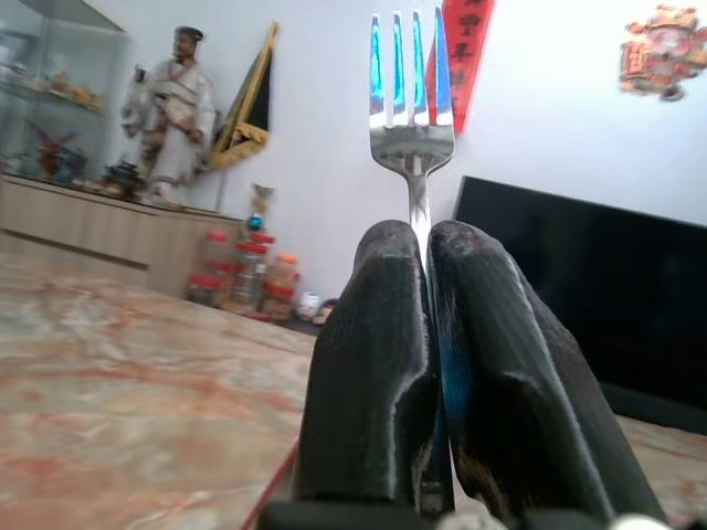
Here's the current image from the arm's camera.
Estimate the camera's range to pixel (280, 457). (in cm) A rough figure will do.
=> Depth: 42 cm.
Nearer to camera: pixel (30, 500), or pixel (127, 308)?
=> Pixel (30, 500).
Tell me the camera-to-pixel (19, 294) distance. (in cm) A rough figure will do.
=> I'd say 76 cm.
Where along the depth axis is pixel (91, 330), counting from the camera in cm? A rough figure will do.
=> It's roughly 64 cm from the lens.
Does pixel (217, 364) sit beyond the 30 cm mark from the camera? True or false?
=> True
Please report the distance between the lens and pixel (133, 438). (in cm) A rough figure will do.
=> About 40 cm from the camera.
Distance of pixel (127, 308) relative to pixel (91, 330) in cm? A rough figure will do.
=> They're about 19 cm apart.
